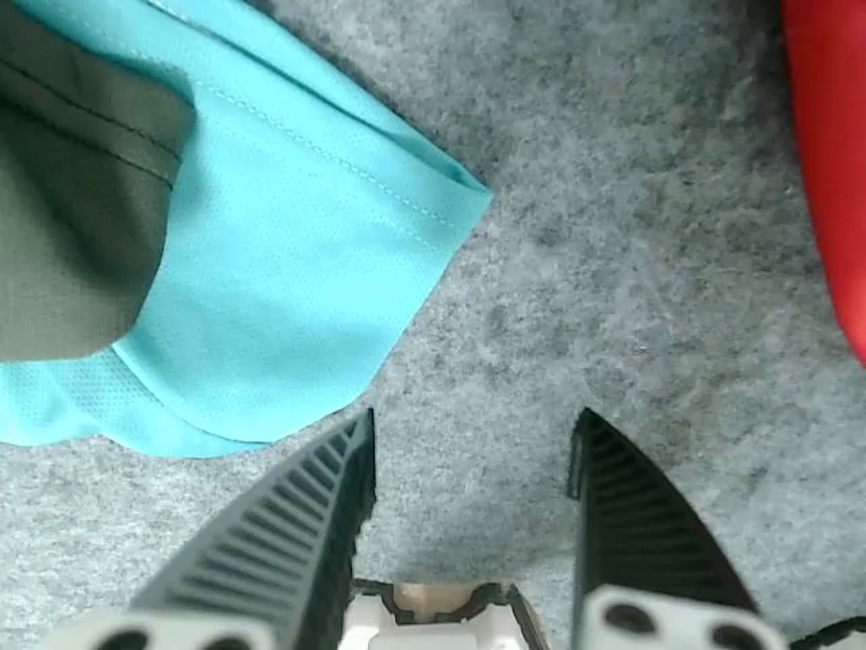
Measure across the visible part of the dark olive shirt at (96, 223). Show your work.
Physical span ≈ 6.0 cm
Opposite edges: (96, 57), (96, 351)
Apparent span = 351 - 57 = 294 px
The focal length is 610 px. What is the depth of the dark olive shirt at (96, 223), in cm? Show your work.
Depth = focal length * physical span / apparent span = 610 * 6.0 / 294 = 12.4 cm
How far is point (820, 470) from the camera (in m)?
0.222
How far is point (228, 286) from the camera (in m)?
0.157
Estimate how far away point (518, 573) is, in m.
0.244
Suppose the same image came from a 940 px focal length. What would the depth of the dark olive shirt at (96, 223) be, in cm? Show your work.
Depth = focal length * physical span / apparent span = 940 * 6.0 / 294 = 19.2 cm
